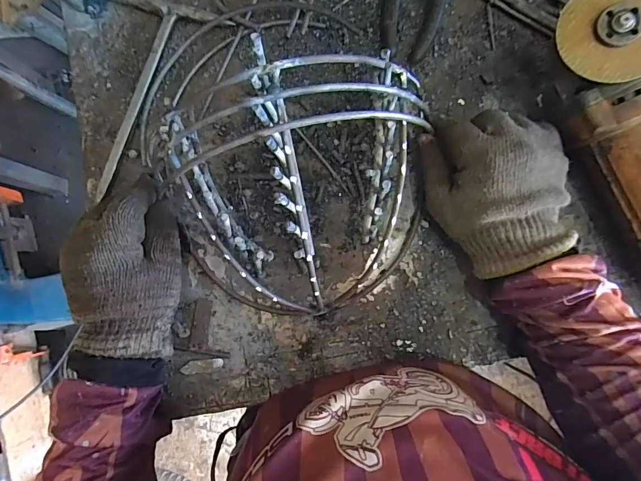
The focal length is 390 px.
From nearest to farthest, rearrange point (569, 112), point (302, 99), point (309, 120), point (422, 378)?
1. point (309, 120)
2. point (422, 378)
3. point (569, 112)
4. point (302, 99)

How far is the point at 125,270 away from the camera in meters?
0.28

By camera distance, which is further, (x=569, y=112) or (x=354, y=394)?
(x=569, y=112)

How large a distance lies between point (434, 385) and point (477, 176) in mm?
158

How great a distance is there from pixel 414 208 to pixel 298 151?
0.401 feet

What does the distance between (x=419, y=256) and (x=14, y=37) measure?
1354 mm

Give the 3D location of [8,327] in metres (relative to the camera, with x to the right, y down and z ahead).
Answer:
(-0.772, 0.217, 0.909)

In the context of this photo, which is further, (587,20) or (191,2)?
(191,2)

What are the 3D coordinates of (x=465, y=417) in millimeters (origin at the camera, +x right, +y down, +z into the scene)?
(94, 117, 266)

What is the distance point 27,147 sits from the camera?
1209 mm

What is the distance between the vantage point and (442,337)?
36.1cm

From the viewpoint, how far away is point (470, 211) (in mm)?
313

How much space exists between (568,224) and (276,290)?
272 millimetres

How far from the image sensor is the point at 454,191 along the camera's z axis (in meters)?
0.32

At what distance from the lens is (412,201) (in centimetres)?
37.6

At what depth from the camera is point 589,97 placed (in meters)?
0.31

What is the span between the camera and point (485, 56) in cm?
38.4

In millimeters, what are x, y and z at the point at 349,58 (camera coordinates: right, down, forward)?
(20, -130, 282)

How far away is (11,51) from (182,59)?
111.5 cm

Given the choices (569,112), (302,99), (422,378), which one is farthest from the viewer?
(302,99)

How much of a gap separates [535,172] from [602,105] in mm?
75

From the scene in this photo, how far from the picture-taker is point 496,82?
0.38 m

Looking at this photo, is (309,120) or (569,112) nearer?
(309,120)
